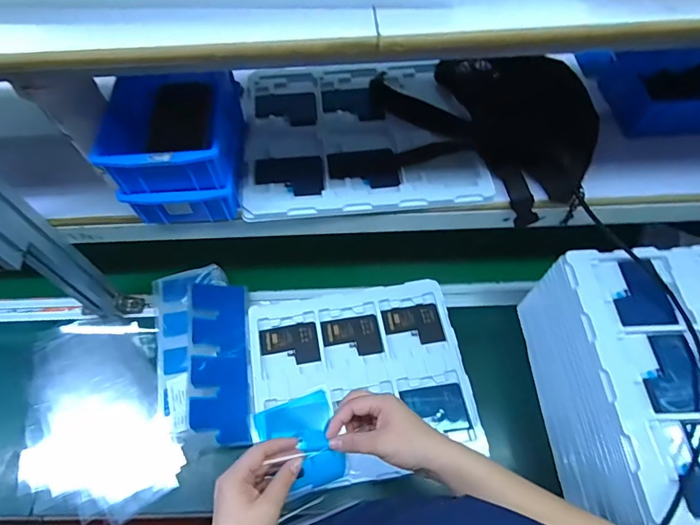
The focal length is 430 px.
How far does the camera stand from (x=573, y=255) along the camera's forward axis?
58.3 centimetres

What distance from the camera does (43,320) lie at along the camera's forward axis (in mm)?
703

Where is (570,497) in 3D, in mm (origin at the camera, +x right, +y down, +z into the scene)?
(287, 306, 581)

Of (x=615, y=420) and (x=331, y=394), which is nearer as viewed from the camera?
(x=615, y=420)

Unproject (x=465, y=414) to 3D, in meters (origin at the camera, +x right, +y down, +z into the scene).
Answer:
(0.166, 0.219, 0.634)

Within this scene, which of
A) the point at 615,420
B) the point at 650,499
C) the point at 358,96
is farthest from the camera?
the point at 358,96

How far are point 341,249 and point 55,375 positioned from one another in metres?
0.51

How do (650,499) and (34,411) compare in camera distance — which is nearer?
(650,499)

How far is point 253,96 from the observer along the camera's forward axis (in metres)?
0.64

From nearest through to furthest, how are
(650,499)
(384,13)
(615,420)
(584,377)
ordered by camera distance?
(384,13) → (650,499) → (615,420) → (584,377)

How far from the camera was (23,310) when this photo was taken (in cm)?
72.3

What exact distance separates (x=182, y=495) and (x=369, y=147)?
1.822 ft

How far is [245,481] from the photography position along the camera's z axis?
1.313 ft

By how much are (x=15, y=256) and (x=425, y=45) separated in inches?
19.66

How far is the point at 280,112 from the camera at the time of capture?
63.3cm

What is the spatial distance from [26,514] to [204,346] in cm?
33.1

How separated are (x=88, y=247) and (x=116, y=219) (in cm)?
9.4

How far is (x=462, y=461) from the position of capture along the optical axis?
42.6 cm

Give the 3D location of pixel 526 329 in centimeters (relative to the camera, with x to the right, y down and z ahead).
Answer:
(27.8, 10.7, 70.3)

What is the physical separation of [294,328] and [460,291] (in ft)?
0.98

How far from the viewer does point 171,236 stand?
0.58m

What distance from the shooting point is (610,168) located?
2.261 ft
